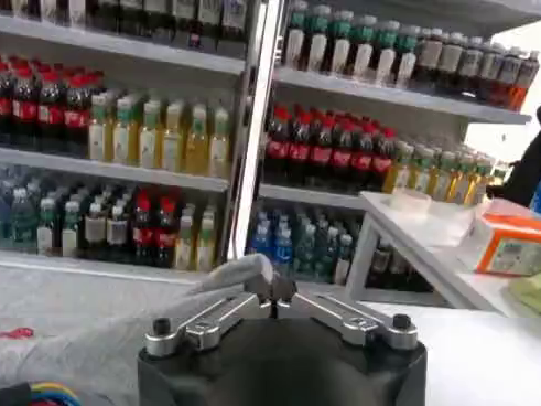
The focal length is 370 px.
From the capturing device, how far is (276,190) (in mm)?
1149

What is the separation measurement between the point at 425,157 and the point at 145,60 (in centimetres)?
104.5

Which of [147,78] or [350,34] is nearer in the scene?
[350,34]

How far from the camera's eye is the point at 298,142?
46.07 inches

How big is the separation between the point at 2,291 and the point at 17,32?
930 millimetres

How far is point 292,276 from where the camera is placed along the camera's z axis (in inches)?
50.43

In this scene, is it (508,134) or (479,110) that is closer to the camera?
(479,110)

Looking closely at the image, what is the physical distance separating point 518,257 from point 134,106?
1.036m

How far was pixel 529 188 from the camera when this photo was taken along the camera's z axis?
1.013 meters

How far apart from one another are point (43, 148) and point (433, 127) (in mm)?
1460

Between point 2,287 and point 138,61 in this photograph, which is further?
point 138,61

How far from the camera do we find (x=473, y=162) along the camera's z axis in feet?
4.170

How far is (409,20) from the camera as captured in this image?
1.407m

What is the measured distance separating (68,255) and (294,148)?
805mm

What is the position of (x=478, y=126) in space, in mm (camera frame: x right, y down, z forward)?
(879, -323, 1560)

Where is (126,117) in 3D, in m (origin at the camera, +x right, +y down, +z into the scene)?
(-0.433, -0.255, 1.081)

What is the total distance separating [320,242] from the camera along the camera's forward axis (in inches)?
49.69

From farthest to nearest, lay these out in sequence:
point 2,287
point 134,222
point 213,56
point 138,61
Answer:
point 138,61 > point 134,222 > point 213,56 > point 2,287

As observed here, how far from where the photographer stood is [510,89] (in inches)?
48.65

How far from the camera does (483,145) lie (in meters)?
1.535

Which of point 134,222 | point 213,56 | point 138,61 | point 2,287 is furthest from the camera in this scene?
point 138,61

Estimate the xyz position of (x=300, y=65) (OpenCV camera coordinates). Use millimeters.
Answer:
(92, -426, 1144)

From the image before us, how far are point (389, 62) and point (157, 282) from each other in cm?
102.5
